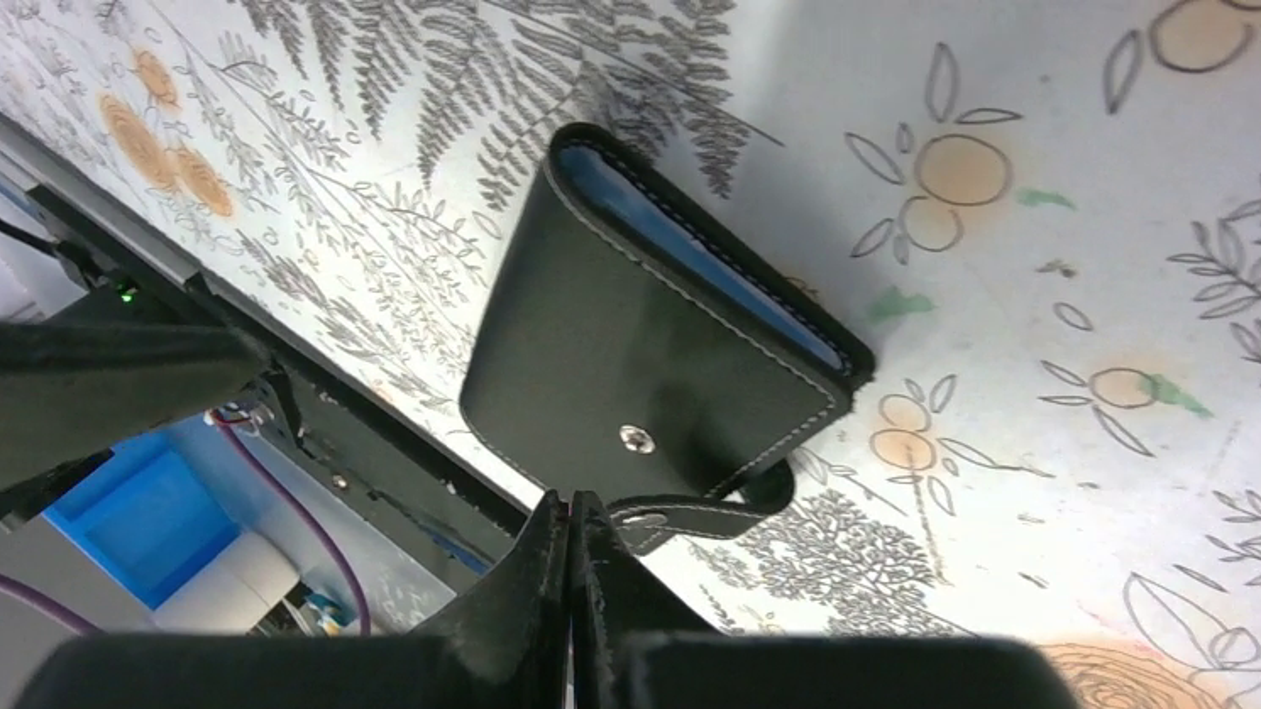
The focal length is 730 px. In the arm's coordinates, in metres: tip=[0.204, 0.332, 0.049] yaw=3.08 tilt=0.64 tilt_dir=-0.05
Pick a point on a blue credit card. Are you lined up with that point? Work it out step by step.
Blue credit card: at (596, 178)
Where the gripper would land if lowered straight down: (650, 413)
Error right in the picture: about -0.021 m
Error up in the picture: about 0.049 m
Picture right, in the arm's axes = (cos(yaw), sin(yaw)) = (cos(3.08), sin(3.08)) = (-0.998, 0.062)
Picture up, in the arm's axes = (-sin(yaw), cos(yaw)) = (-0.062, -0.998)
Move = error right * picture right + error up * picture up = -0.021 * (-0.998, 0.062) + 0.049 * (-0.062, -0.998) = (0.018, -0.050) m
Goal = tip + move = (0.204, 0.332) + (0.018, -0.050) = (0.222, 0.282) m
Distance to move = sqrt(0.018^2 + (-0.050)^2) = 0.053 m
Lined up (within 0.02 m)? 0.053 >= 0.02, so no
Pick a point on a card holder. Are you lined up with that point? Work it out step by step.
Card holder: at (660, 364)
Where the gripper would land if lowered straight down: (650, 413)
Error right in the picture: about 0.001 m
Error up in the picture: about 0.017 m
Picture right, in the arm's axes = (cos(yaw), sin(yaw)) = (cos(3.08), sin(3.08)) = (-0.998, 0.062)
Picture up, in the arm's axes = (-sin(yaw), cos(yaw)) = (-0.062, -0.998)
Move = error right * picture right + error up * picture up = 0.001 * (-0.998, 0.062) + 0.017 * (-0.062, -0.998) = (-0.002, -0.017) m
Goal = tip + move = (0.204, 0.332) + (-0.002, -0.017) = (0.202, 0.315) m
Distance to move = sqrt((-0.002)^2 + (-0.017)^2) = 0.017 m
Lined up (within 0.02 m)? 0.017 < 0.02, so yes
